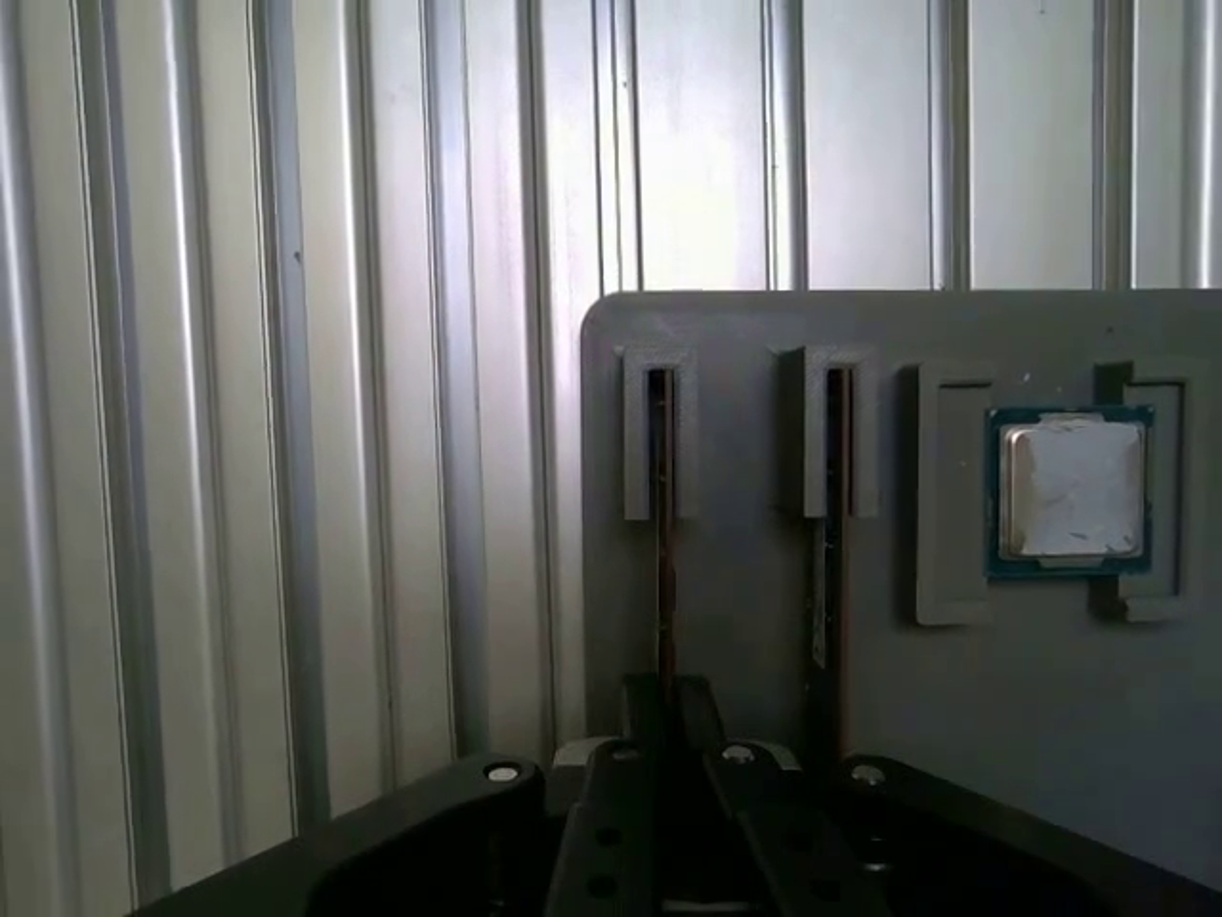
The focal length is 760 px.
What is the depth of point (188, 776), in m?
0.182
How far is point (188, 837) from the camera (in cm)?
18.3
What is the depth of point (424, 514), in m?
0.179
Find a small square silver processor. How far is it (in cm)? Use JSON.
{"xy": [1072, 469], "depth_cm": 16.1}
